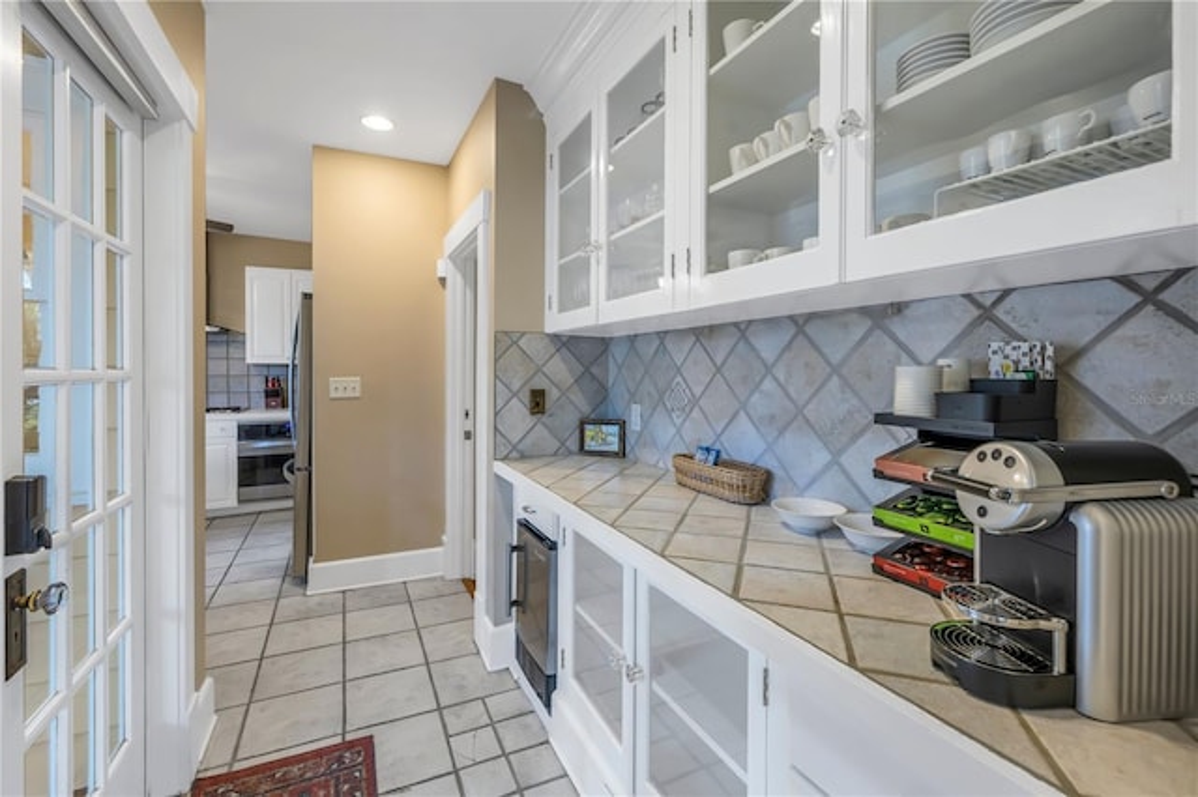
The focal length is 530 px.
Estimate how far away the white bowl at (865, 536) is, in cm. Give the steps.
Edges: (839, 516), (885, 548)
Actual size: about 12.0 cm
Size in pixels = sqrt((885 - 839)^2 + (548 - 516)^2) = 56 px
Distance from the camera = focal length * actual size / size in pixels = 530 * 12.0 / 56 = 113.6 cm
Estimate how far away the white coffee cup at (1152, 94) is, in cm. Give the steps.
Edges: (1149, 75), (1149, 125)
Actual size: about 6.1 cm
Size in pixels = 125 - 75 = 50 px
Distance from the camera = focal length * actual size / size in pixels = 530 * 6.1 / 50 = 64.7 cm
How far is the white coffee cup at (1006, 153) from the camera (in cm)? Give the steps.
Edges: (986, 150), (1031, 150)
Actual size: about 6.8 cm
Size in pixels = 1031 - 986 = 45 px
Distance from the camera = focal length * actual size / size in pixels = 530 * 6.8 / 45 = 80.1 cm
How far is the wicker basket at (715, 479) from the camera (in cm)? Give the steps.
Edges: (672, 467), (769, 489)
Actual size: about 29.7 cm
Size in pixels = sqrt((769 - 672)^2 + (489 - 467)^2) = 99 px
Distance from the camera = focal length * actual size / size in pixels = 530 * 29.7 / 99 = 159.0 cm
